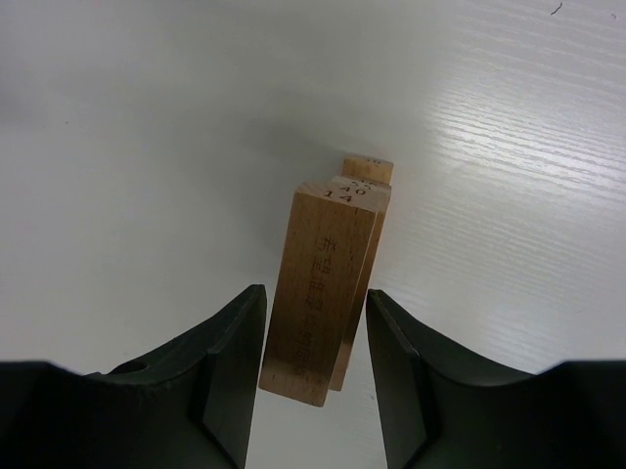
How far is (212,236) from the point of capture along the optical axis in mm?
234

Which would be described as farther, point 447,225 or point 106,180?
point 106,180

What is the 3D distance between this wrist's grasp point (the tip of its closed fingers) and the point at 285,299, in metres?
0.027

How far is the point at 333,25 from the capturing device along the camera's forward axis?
0.182m

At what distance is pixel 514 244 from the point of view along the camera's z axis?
0.658 feet

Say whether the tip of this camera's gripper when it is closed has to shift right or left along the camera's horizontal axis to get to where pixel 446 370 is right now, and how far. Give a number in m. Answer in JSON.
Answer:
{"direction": "right", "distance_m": 0.026}

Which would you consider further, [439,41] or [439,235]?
[439,235]

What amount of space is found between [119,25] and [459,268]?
22.4 centimetres

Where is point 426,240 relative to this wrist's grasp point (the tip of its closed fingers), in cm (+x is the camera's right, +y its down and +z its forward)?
(6.1, -2.1, 6.0)

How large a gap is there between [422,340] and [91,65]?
0.228 m

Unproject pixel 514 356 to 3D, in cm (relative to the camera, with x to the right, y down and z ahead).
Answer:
(11.3, 6.8, 22.2)

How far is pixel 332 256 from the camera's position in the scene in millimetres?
116

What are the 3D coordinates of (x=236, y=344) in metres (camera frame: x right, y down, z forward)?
(-0.022, 0.027, 0.099)

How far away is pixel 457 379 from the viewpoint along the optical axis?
61 mm

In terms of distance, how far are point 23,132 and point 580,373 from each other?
0.978 feet

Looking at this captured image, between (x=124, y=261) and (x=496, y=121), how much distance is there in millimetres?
236

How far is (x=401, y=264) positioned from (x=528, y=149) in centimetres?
8.6

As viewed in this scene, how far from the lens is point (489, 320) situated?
218mm

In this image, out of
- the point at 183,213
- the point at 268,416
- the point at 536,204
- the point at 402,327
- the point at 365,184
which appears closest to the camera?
the point at 402,327

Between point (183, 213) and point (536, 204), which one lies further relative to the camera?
point (183, 213)

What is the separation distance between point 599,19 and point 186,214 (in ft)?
0.740

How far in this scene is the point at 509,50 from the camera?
0.172 meters

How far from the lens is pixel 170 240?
241 millimetres

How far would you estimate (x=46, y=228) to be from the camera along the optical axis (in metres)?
0.256

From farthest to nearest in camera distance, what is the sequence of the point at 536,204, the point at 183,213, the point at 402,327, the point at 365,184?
the point at 183,213, the point at 536,204, the point at 365,184, the point at 402,327

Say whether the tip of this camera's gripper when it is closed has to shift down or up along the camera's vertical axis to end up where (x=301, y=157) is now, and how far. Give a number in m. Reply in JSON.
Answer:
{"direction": "up", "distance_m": 0.065}

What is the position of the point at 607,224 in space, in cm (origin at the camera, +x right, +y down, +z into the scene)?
(14.2, -0.7, 18.8)
